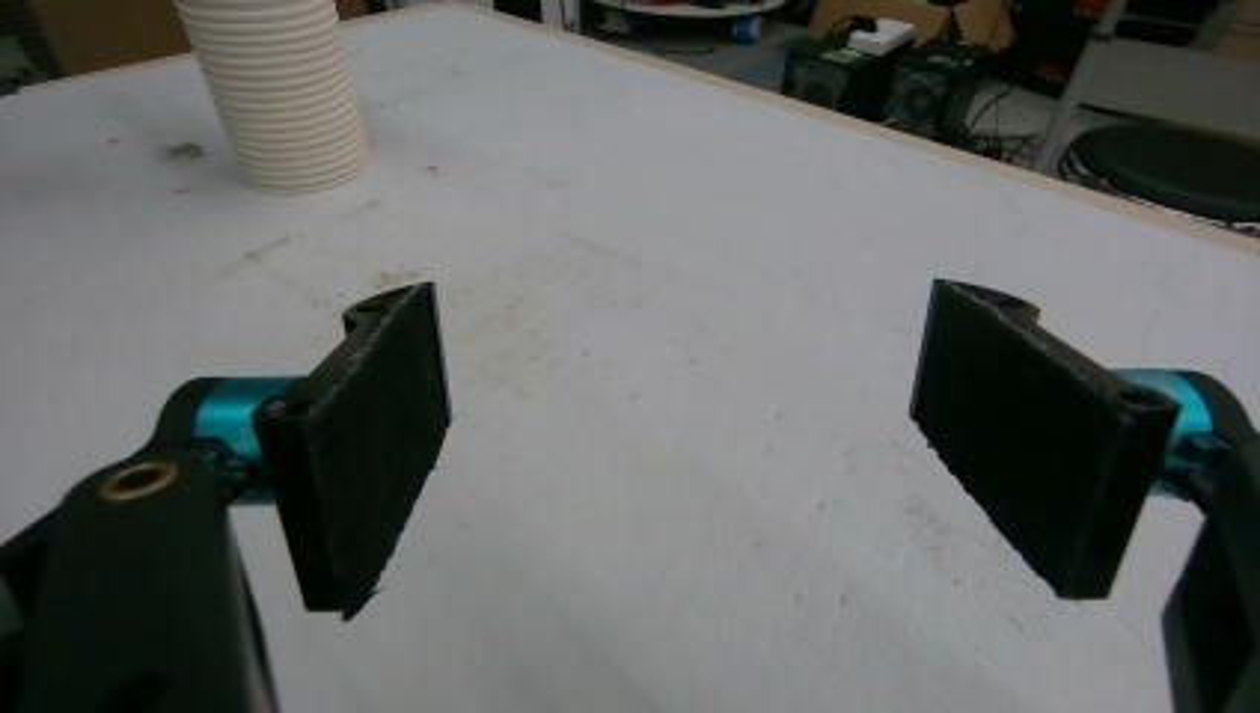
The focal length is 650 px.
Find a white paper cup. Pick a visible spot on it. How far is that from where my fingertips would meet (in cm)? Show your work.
Where the fingertips would meet: pixel (680, 393), depth ≈ 11.2 cm
White paper cup: pixel (268, 51), depth ≈ 32.2 cm
Forward = object depth - fingertip depth = 32.2 - 11.2 = 21.0 cm
Right of the fingertips ≈ -19.0 cm
Down from the fingertips ≈ -15.9 cm
Distance = sqrt(forward^2 + right^2 + down^2) = sqrt(21.0^2 + (-19.0)^2 + (-15.9)^2) = 32.5 cm
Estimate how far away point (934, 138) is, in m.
1.617
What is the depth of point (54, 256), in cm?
30.8
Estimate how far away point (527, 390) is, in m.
0.252
